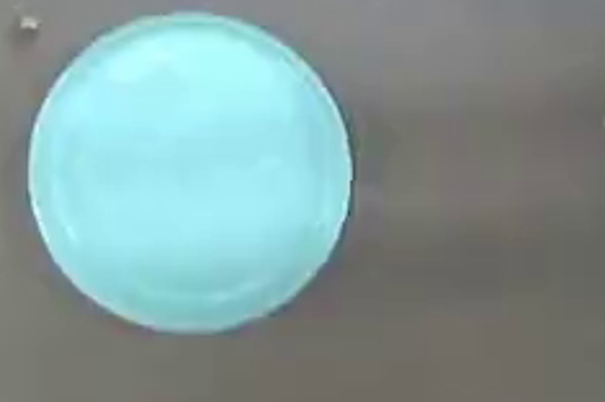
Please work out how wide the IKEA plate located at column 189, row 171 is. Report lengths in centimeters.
That'd be about 18.5 cm.
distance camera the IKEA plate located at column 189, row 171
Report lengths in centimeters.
About 58.6 cm from the camera.
